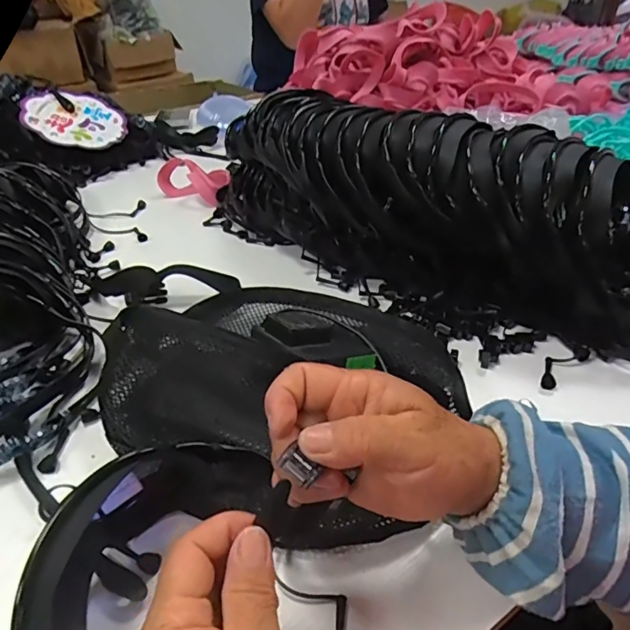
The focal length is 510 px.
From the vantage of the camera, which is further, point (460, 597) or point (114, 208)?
point (114, 208)

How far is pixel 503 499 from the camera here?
243 mm

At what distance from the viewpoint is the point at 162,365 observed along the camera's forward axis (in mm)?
368

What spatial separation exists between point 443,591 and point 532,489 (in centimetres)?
9.3

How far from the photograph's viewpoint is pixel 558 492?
9.45 inches

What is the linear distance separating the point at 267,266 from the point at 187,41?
2026 mm

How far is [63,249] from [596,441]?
55.2 cm

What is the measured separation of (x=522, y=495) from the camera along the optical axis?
232 millimetres

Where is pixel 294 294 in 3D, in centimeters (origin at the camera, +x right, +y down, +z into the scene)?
(-2.0, -2.0, 49.0)

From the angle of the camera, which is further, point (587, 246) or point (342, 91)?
point (342, 91)

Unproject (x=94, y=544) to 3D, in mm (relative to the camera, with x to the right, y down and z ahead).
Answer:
(-129, 135, 300)

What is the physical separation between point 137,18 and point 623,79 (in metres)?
1.842

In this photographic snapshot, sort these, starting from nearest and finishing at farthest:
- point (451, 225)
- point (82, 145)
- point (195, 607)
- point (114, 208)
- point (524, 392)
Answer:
point (195, 607)
point (524, 392)
point (451, 225)
point (114, 208)
point (82, 145)

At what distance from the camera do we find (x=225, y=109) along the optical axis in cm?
104.8

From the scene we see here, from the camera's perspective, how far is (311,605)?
277 millimetres

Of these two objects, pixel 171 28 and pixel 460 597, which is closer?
pixel 460 597

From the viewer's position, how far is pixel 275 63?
134.6 cm

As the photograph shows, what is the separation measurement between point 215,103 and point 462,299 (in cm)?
82.1

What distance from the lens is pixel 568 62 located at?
114.8 cm

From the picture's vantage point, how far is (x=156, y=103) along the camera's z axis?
4.446 ft

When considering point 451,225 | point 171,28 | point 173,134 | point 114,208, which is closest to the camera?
point 451,225

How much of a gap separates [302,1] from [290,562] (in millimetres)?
1299

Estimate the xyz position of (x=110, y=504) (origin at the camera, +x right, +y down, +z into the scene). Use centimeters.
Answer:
(-12.8, 11.8, 31.8)
